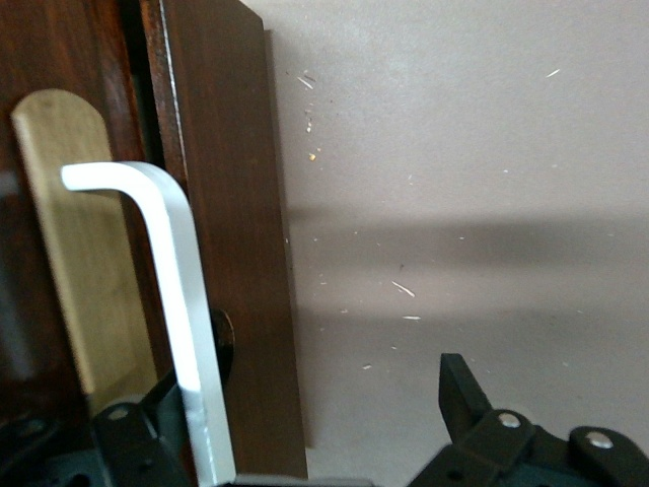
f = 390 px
Operator: Find which of the surface at (x=372, y=296) and the surface at (x=60, y=60) lies farther from the camera.
Options: the surface at (x=60, y=60) | the surface at (x=372, y=296)
Robot: the surface at (x=372, y=296)
Operator: For the surface at (x=256, y=426) and the surface at (x=409, y=428), whose distance to the camera is larger?
Options: the surface at (x=409, y=428) | the surface at (x=256, y=426)
Robot: the surface at (x=409, y=428)
Operator: How far back from the lens is the surface at (x=152, y=87)?
Options: 146 millimeters | 70 millimeters
Robot: 146 millimeters
Operator: Camera-to-surface at (x=559, y=369) range?
Options: 493 millimeters | 974 millimeters | 250 millimeters
Robot: 250 millimeters
Operator: what is distance of the surface at (x=591, y=256) to the camera
Options: 108 millimeters | 229 millimeters
Robot: 229 millimeters
Operator: Give me the direct distance from the surface at (x=591, y=256) to the surface at (x=60, y=60).
Options: 159 millimeters | 268 millimeters
Robot: 268 millimeters
